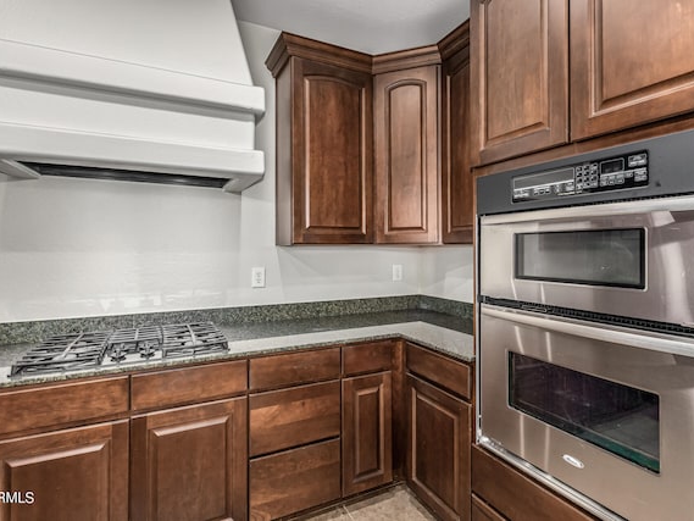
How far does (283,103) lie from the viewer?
2202 mm

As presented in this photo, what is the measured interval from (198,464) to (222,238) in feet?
3.78

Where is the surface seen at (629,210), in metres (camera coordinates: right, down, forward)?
(0.75, -0.13, 1.06)

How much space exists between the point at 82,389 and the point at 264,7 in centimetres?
203

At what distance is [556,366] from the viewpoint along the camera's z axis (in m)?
1.28

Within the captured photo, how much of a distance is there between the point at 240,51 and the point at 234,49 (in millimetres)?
28

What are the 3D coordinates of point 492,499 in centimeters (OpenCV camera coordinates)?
(56, 93, 153)

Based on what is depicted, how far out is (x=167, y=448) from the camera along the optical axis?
1.57 metres

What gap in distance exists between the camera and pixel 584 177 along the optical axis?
3.85ft

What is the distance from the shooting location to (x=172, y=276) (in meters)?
2.10

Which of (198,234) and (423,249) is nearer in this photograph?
(198,234)

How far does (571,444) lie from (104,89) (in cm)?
209

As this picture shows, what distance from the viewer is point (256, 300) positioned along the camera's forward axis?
7.63ft

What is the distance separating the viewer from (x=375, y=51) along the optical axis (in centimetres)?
255

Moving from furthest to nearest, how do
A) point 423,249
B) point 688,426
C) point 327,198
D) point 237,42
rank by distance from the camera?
point 423,249 > point 327,198 > point 237,42 > point 688,426

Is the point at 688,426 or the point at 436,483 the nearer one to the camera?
the point at 688,426

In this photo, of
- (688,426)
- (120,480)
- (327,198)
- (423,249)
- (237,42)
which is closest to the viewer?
(688,426)

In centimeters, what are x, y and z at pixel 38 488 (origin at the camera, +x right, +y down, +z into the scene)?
(-111, 82, 138)

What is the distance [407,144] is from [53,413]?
2.04m

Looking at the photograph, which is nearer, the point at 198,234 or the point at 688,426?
the point at 688,426

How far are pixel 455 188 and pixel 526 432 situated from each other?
1.22 metres

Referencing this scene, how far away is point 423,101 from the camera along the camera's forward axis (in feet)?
7.21

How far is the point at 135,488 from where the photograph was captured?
1520 millimetres
